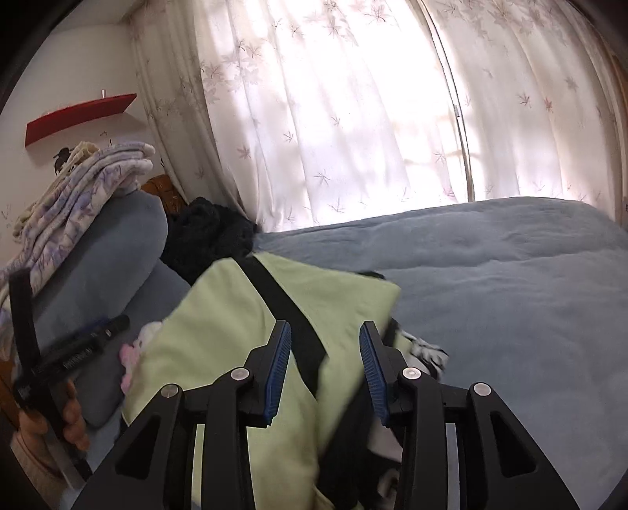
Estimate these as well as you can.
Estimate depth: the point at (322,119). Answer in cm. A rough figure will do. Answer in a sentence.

The camera is separated from the point at (322,119) by 95 cm.

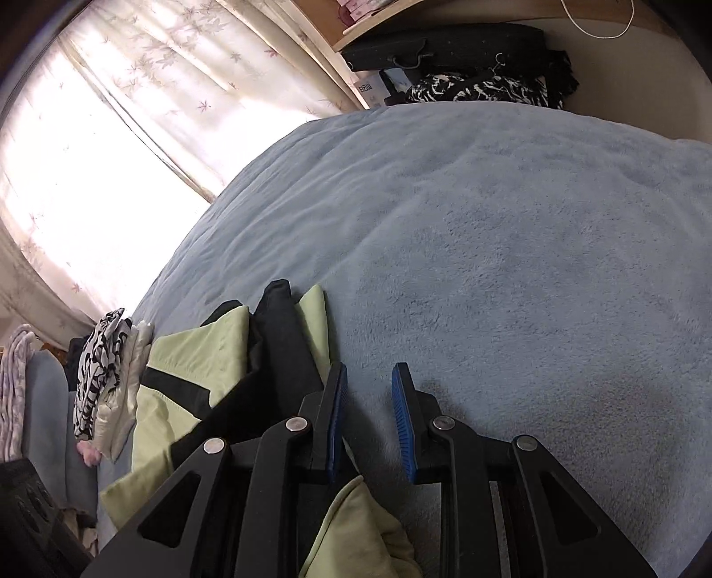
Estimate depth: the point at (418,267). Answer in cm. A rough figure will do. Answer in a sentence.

The camera is separated from the point at (418,267) by 20 cm.

